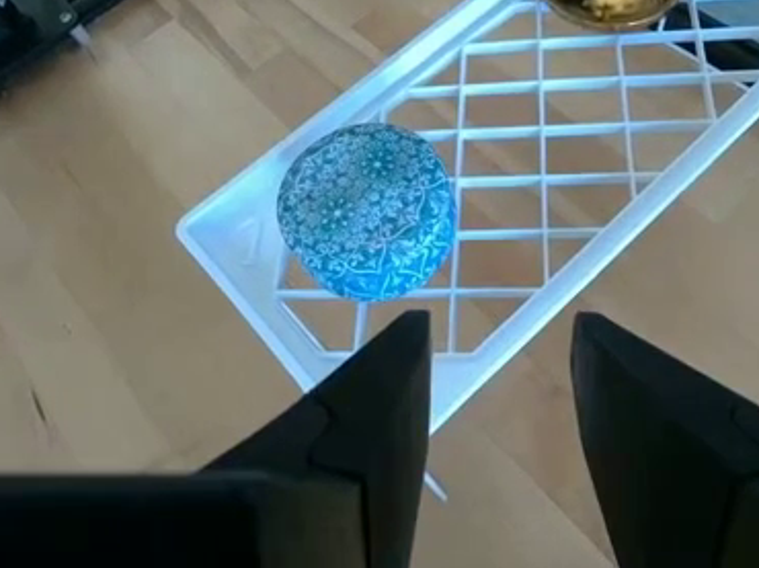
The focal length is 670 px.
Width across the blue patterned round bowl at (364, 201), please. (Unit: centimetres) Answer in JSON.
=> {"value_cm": 6}
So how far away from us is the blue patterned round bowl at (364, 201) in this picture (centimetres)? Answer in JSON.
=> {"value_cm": 23}
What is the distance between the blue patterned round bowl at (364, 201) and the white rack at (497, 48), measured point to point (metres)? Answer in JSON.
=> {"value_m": 0.12}
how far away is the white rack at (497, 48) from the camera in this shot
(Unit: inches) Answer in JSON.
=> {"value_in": 12}
